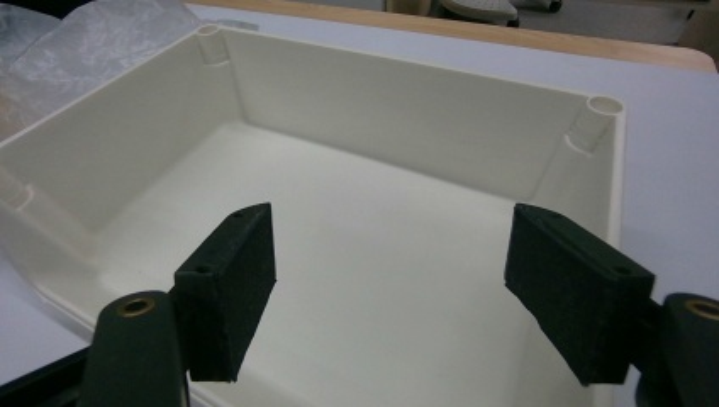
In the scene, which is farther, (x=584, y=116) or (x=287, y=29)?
(x=287, y=29)

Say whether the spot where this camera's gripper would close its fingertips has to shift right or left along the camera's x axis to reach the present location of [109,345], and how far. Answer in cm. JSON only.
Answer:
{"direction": "left", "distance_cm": 4.7}

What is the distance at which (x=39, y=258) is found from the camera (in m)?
0.20

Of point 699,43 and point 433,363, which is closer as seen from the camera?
point 433,363

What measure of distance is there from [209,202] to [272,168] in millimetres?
52

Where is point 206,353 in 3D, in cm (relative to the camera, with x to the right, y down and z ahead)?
(-2.9, 2.9, 7.1)

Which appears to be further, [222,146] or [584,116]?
[222,146]

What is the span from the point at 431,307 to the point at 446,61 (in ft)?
0.91

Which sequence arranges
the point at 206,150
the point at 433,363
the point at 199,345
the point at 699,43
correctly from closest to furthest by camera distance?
the point at 199,345, the point at 433,363, the point at 206,150, the point at 699,43

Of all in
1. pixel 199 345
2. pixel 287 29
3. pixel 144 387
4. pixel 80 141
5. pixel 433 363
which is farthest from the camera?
pixel 287 29

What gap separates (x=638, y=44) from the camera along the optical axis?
0.42 meters

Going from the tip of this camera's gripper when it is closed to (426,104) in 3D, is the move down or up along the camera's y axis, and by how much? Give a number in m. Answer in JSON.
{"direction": "up", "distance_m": 0.071}

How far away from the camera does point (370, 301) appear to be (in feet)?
0.68

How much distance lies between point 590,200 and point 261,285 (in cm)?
15.3

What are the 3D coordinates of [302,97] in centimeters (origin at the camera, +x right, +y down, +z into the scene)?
(-4.3, -8.1, 28.2)

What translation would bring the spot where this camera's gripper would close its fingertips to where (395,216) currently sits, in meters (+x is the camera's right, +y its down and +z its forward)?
(0.016, 0.002, 0.134)

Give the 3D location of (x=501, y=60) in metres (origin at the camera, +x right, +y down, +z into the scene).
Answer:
(0.147, -0.148, 0.380)

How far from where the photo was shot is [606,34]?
164.8 cm

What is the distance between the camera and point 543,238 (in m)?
0.09

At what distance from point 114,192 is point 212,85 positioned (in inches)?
4.39

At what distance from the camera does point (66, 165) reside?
223mm

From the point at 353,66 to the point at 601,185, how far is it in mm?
163

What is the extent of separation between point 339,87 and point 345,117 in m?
0.02

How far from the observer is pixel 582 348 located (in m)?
0.07

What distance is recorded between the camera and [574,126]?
0.20 metres

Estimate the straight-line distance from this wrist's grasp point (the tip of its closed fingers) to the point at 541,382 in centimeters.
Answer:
8.9

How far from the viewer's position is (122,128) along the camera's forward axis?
0.25 m
